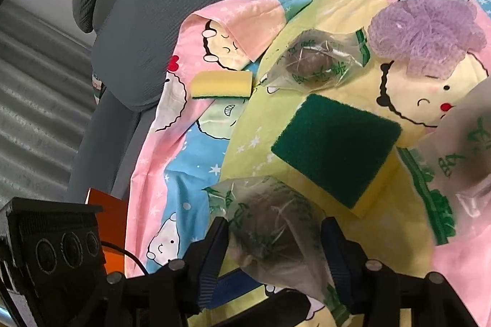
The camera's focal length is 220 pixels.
Measured from the camera, the green-topped yellow sponge is 5.9 inches away.
The span of the green-topped yellow sponge from edge to edge is 2.4 inches.
